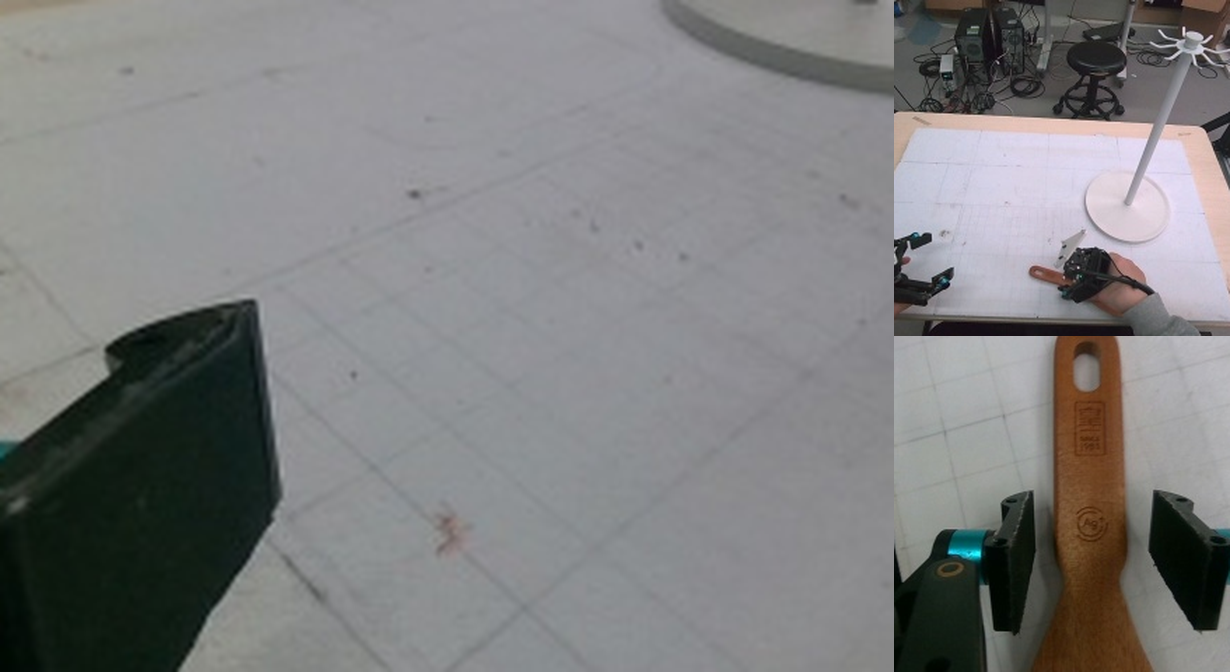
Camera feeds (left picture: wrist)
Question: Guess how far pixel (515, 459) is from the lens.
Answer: About 19.6 centimeters.

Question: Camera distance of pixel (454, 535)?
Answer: About 18.0 centimeters.

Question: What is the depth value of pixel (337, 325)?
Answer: About 23.6 centimeters.

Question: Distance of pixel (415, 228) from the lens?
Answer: About 27.4 centimeters.

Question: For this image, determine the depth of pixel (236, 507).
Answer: About 9.1 centimeters.

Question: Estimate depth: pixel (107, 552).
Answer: About 7.1 centimeters.

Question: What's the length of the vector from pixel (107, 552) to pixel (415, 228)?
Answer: About 20.9 centimeters.

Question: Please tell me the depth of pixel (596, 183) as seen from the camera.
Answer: About 29.4 centimeters.

